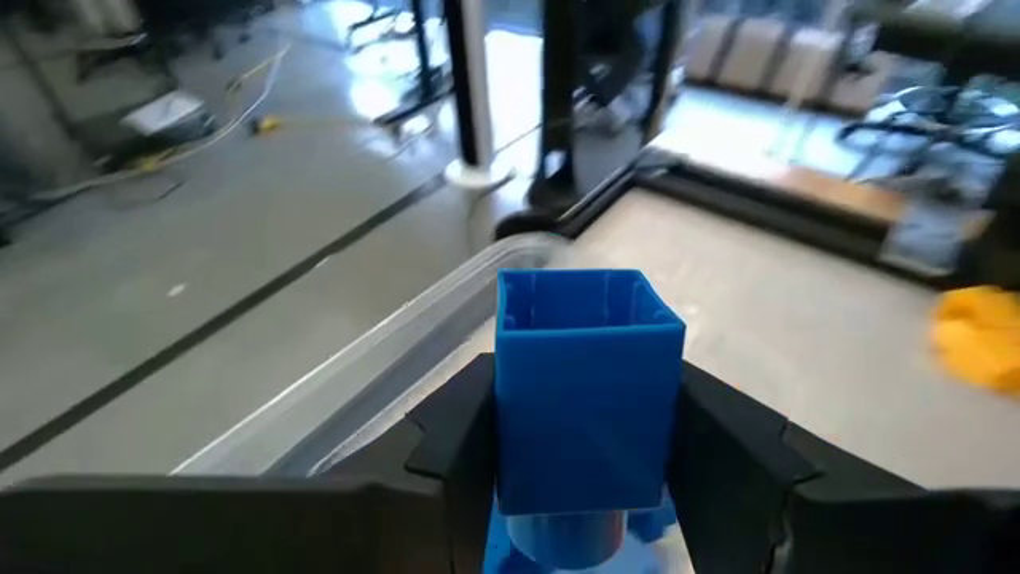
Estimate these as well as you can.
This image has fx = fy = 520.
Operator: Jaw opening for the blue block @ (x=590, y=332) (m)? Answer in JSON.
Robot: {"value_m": 0.030}
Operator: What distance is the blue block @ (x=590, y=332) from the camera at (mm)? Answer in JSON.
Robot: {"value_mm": 82}
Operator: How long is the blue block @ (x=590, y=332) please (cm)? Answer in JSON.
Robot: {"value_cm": 4.7}
